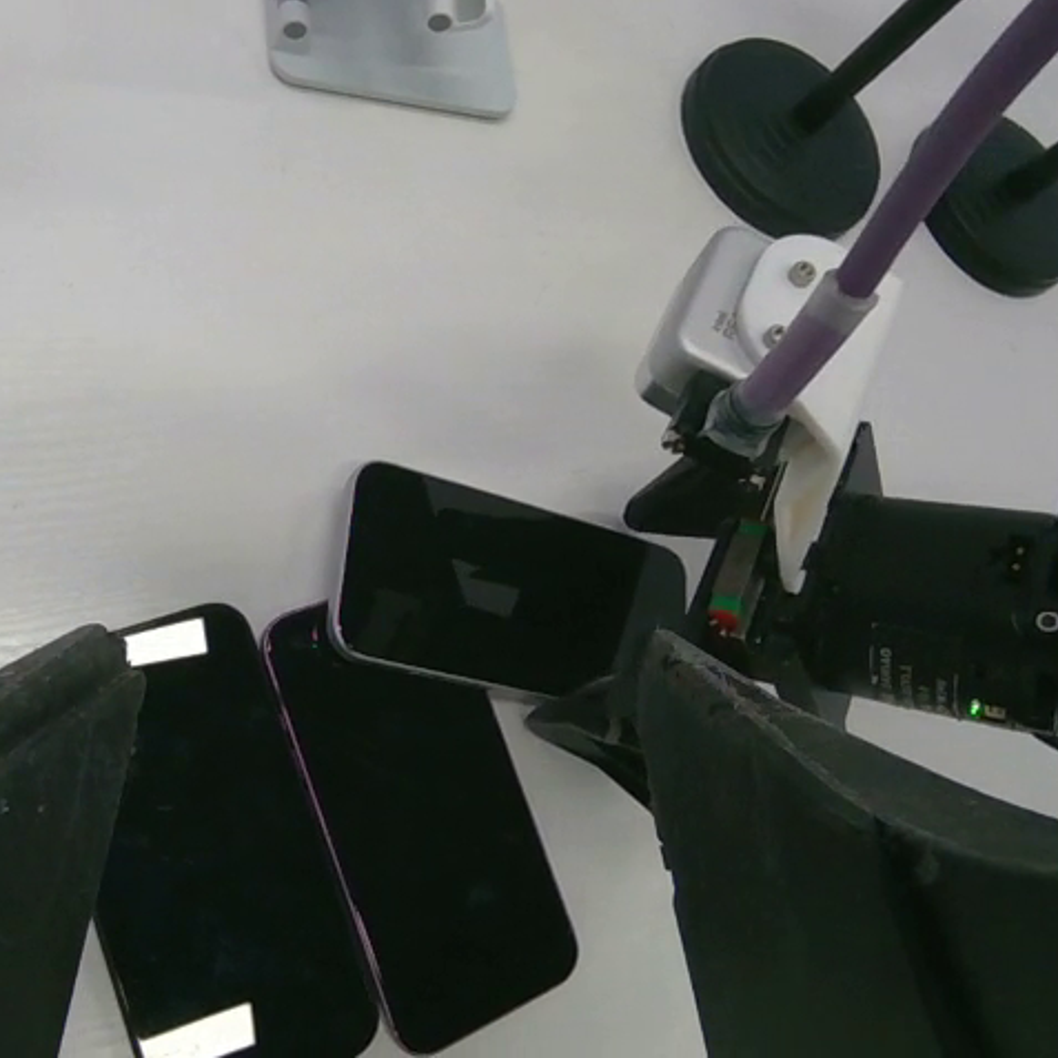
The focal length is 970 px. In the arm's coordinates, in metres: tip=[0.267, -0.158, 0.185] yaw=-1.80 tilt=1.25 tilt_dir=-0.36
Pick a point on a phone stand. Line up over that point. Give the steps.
Phone stand: pixel (382, 47)
Going straight down, the gripper lands at: (215, 756)
Gap right in the image ≈ 0.049 m
Gap up in the image ≈ 0.298 m
Image right, in the arm's axes = (cos(yaw), sin(yaw)) = (cos(-1.80), sin(-1.80)) = (-0.227, -0.974)
Image up, in the arm's axes = (-sin(yaw), cos(yaw)) = (0.974, -0.227)
Move = gap right × image right + gap up × image up = 0.049 × (-0.227, -0.974) + 0.298 × (0.974, -0.227) = (0.279, -0.115) m
Target = tip + move = (0.267, -0.158) + (0.279, -0.115) = (0.546, -0.273) m
Distance to move = √(0.279² + (-0.115)²) = 0.302 m
Lined up to begin with (within 0.02 m)? 0.302 ≥ 0.02, so no
